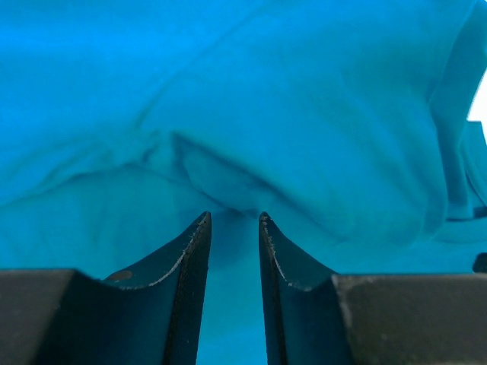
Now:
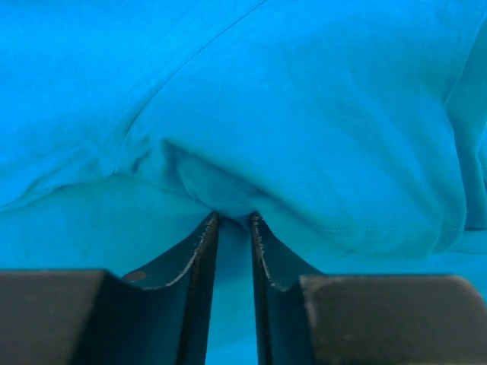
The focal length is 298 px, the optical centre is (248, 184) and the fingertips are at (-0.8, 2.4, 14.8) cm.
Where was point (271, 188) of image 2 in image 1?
[270, 179]
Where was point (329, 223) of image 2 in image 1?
[322, 212]
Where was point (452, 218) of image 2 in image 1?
[435, 208]
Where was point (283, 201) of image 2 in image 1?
[281, 191]
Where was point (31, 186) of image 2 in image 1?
[49, 175]
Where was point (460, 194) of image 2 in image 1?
[442, 186]
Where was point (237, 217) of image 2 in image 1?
[239, 207]
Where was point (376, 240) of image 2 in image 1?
[366, 228]
